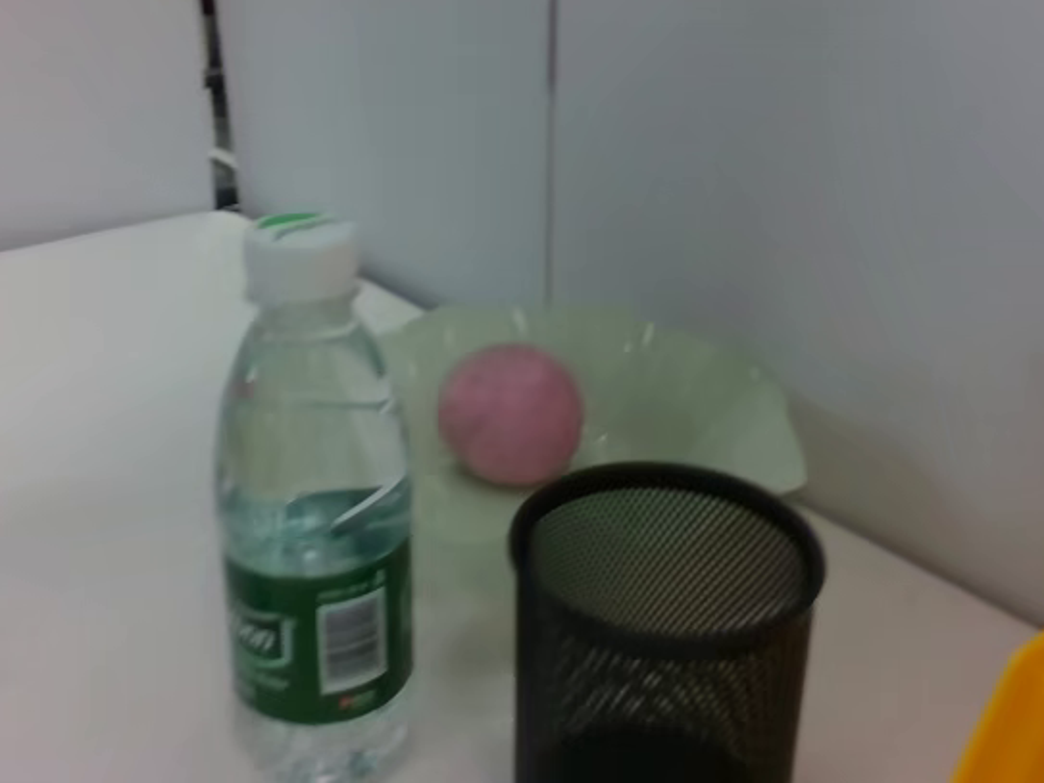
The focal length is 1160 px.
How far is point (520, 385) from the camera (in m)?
0.510
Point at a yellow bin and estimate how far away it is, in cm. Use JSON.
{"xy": [1012, 743], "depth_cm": 25.6}
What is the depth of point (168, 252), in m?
0.847
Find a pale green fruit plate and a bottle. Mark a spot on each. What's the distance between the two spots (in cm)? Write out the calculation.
Pale green fruit plate: at (671, 397), depth ≈ 54.1 cm
Bottle: at (312, 447), depth ≈ 33.2 cm
Offset in the image plane ≈ 14.2 cm
Depth offset = 54.1 - 33.2 = 20.9 cm
Straight-line distance = √(offset in the image plane² + depth offset²) = √(14.2² + 20.9²) = 25.3 cm
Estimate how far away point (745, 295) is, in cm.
52.3
